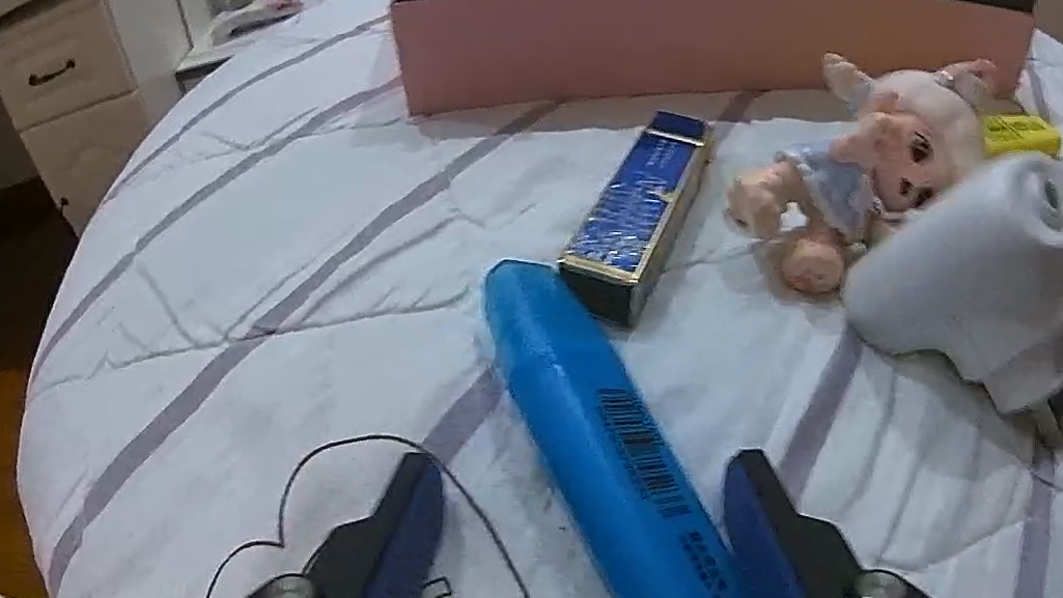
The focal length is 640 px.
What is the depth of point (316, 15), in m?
0.302
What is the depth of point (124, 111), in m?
0.818
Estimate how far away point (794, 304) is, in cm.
15.1
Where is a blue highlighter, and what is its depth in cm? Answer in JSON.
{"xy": [624, 500], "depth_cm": 10.3}
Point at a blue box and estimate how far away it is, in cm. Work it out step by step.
Pixel: (638, 215)
Edges: (601, 191), (677, 234)
Span in the image = √((677 - 601)² + (234 - 191)²) = 87 px
Actual span ≈ 2.3 cm
Distance = focal length × actual span / span in the image = 640 × 2.3 / 87 = 16.9 cm
